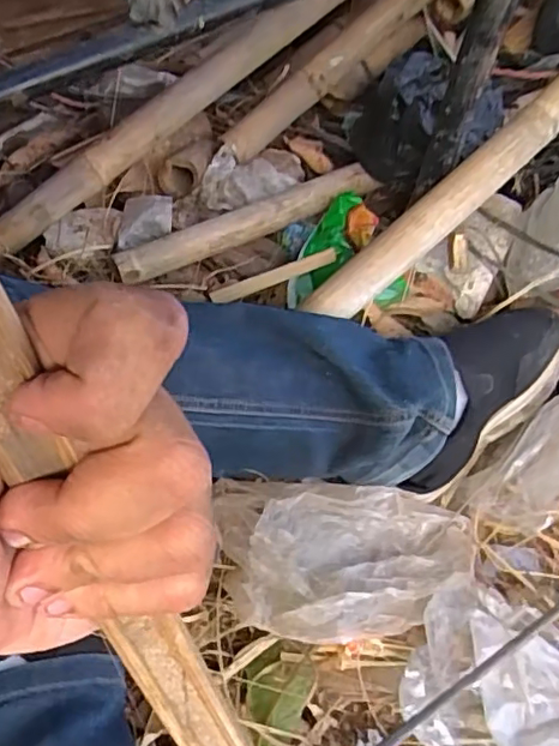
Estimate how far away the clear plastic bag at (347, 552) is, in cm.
53.3
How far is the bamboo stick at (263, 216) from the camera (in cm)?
74.1
